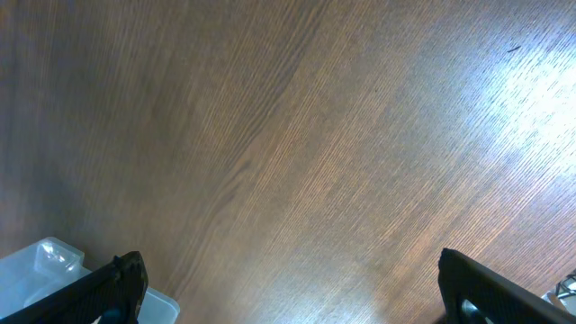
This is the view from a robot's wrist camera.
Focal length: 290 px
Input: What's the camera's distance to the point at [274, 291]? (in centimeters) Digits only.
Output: 40.4
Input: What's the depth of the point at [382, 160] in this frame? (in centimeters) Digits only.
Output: 32.1
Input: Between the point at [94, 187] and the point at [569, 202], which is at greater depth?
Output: point at [94, 187]
